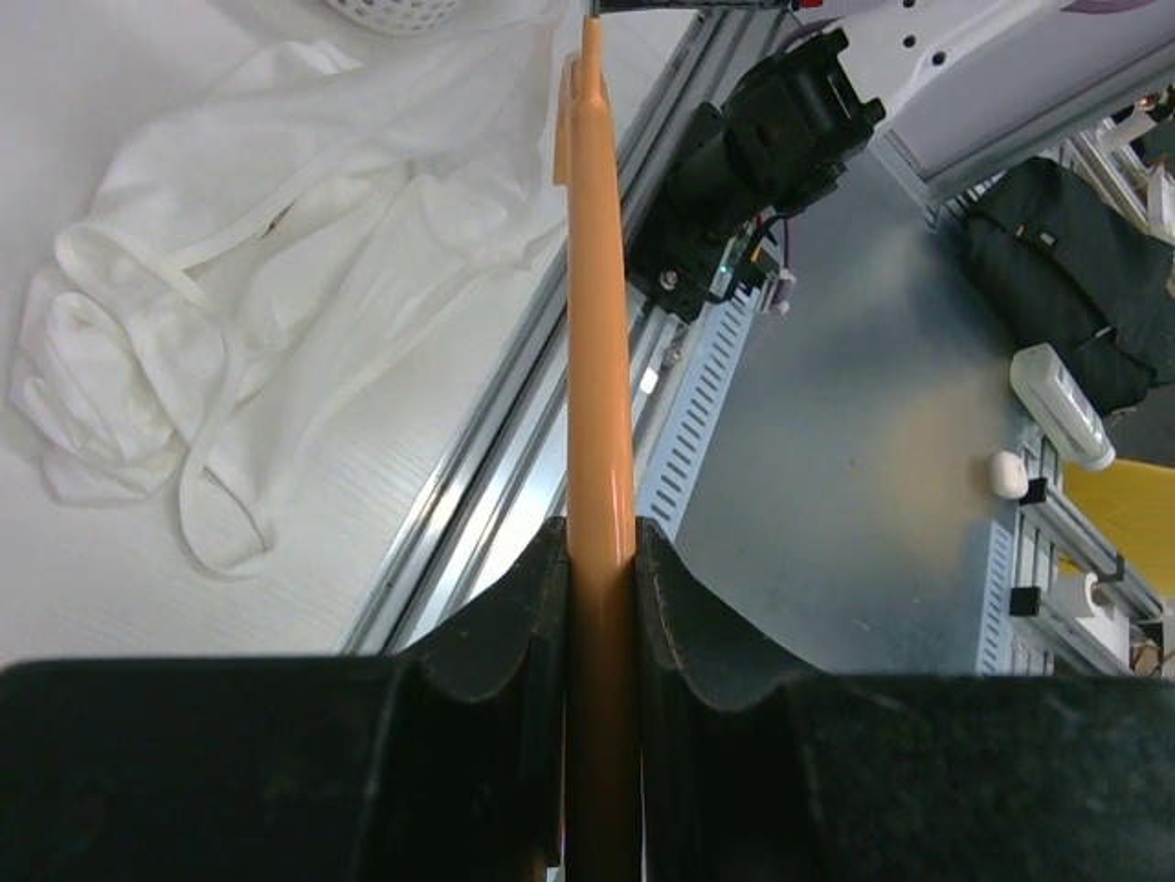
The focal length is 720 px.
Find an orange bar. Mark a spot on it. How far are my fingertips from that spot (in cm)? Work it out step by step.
Where the fingertips would meet: pixel (601, 534), depth: about 14.9 cm
Orange bar: pixel (601, 522), depth: about 11.7 cm
Forward = object depth - fingertip depth = 11.7 - 14.9 = -3.2 cm
Right of the fingertips: about 0.0 cm
Down from the fingertips: about -0.6 cm
Distance = sqrt(forward^2 + right^2 + down^2) = sqrt((-3.2)^2 + 0.0^2 + (-0.6)^2) = 3.3 cm
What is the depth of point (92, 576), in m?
0.287
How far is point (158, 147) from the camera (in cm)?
31.4
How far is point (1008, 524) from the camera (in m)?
0.712
